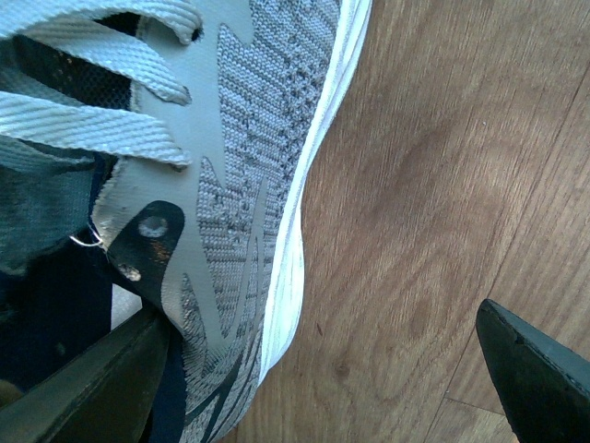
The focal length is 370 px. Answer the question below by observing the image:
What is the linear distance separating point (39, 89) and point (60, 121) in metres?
0.02

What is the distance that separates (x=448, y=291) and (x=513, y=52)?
98 mm

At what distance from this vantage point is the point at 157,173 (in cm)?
6.9

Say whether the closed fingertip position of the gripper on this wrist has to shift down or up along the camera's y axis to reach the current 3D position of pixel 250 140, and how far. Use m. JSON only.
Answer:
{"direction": "up", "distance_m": 0.042}

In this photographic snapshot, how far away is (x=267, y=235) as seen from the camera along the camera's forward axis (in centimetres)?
10.5

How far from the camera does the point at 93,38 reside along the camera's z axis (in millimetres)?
65

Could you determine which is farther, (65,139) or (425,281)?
(425,281)

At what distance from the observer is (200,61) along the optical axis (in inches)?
2.88

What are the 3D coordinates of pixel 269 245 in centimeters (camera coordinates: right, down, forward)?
(-0.7, 0.6, 10.8)

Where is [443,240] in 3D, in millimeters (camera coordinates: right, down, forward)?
(63, 6, 156)

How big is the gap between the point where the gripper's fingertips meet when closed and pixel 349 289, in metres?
0.08

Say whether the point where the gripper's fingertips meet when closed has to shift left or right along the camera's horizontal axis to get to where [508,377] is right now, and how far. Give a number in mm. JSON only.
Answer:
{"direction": "right", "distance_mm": 42}

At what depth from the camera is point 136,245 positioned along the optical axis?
7.0 cm

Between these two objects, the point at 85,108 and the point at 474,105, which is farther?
the point at 474,105

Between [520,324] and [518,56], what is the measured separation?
0.314ft

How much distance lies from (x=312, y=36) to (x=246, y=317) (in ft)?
0.25

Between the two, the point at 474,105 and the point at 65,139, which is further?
the point at 474,105

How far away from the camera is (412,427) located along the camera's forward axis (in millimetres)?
200

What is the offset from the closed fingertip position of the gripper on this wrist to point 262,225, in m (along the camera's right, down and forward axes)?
(-0.017, -0.023, -0.001)

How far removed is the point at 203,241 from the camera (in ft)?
0.26

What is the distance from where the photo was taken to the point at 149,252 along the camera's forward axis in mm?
72

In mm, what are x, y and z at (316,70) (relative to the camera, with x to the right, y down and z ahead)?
(6, -43, 101)

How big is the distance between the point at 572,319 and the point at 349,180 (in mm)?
114

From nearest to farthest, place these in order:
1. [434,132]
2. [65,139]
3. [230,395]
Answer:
[65,139] < [230,395] < [434,132]

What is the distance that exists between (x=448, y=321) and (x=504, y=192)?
0.07 metres

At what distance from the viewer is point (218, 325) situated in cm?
9.0

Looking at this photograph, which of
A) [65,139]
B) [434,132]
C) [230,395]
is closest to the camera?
[65,139]
